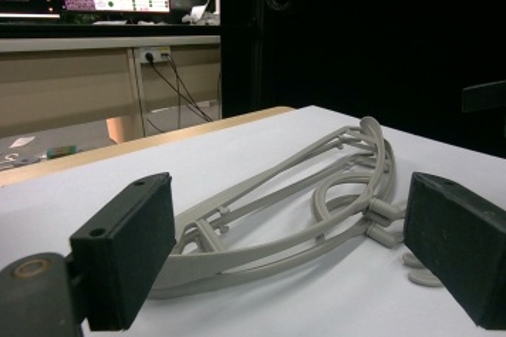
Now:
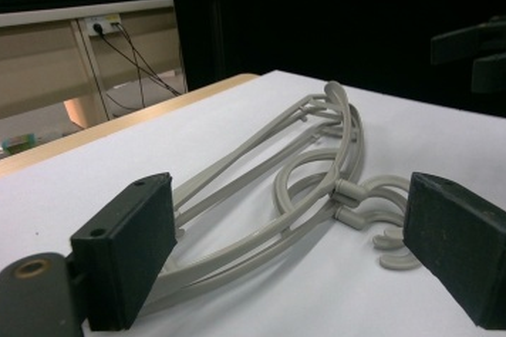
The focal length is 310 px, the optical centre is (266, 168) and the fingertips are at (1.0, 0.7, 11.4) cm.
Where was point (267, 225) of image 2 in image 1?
[303, 229]
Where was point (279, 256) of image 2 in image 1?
[314, 260]
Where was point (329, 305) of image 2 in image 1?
[359, 307]
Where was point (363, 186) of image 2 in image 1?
[395, 206]
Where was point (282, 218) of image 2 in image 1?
[317, 224]
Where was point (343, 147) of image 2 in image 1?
[376, 173]
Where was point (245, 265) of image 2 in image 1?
[282, 262]
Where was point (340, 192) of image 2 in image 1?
[373, 210]
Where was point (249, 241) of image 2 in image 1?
[286, 239]
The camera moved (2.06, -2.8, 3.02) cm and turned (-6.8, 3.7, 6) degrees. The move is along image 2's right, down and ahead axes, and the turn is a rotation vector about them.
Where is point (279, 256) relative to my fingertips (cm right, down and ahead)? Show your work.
In image 1: (314, 260)
Lens distortion: small
With the camera's turn undone = (314, 260) rotated by (6.8, -3.7, -6) degrees = (300, 216)
Parallax in y = 216 - 256 = -40 px
Pixels from centre = 216 - 168 = 48 px
Depth = (focal length * move down - pixels from centre * move ahead) / parallax = (310 * (-2.8) - 48 * 3.02) / (-40) = (-868 - 144.96) / (-40) = -1012.96 / (-40) = 25.3 cm
Right of the camera = (x - centre x) * depth / focal length = (279 - 266) * 25.3 / 310 = 1.1 cm
Down from the camera = (y - centre y) * depth / focal length = (256 - 168) * 25.3 / 310 = 7.2 cm
Offset = (right, down, depth) - fingertips = (1.1, 7.2, 25.3) - (1.0, 0.7, 11.4) = (0.1, 6.5, 13.9) cm
Between the fingers? no
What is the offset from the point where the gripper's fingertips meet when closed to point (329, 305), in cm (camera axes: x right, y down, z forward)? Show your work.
In image 1: (359, 307)
Lens distortion: small
With the camera's turn undone = (359, 307) rotated by (6.8, -3.7, -6) degrees = (345, 254)
Parallax in y = 254 - 305 = -51 px
Pixels from centre = 254 - 168 = 86 px
Depth = (focal length * move down - pixels from centre * move ahead) / parallax = (310 * (-2.8) - 86 * 3.02) / (-51) = (-868 - 259.72) / (-51) = -1127.72 / (-51) = 22.1 cm
Right of the camera = (x - centre x) * depth / focal length = (329 - 266) * 22.1 / 310 = 4.5 cm
Down from the camera = (y - centre y) * depth / focal length = (305 - 168) * 22.1 / 310 = 9.8 cm
Offset = (right, down, depth) - fingertips = (4.5, 9.8, 22.1) - (1.0, 0.7, 11.4) = (3.5, 9.1, 10.7) cm
Between the fingers? no
